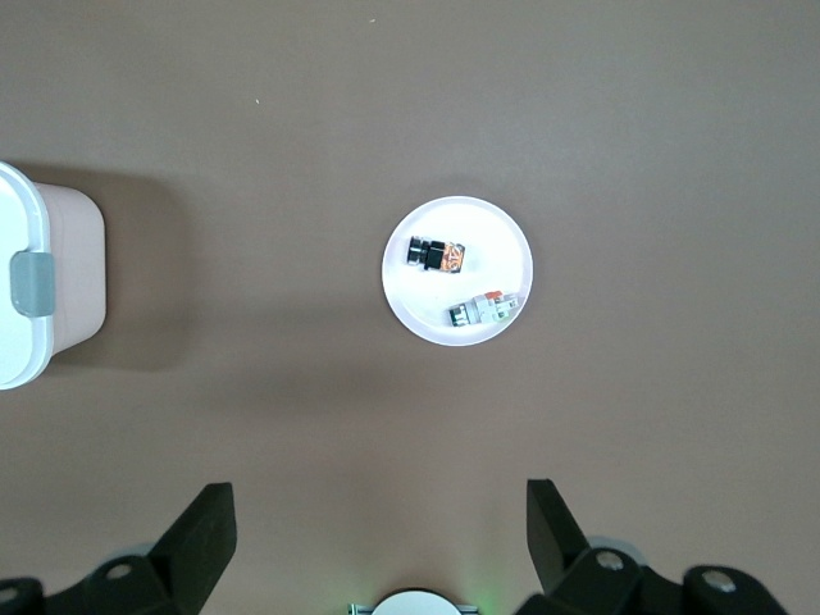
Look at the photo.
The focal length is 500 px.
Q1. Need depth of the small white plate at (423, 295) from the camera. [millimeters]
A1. 630

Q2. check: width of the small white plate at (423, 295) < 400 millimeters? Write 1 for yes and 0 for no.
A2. 1

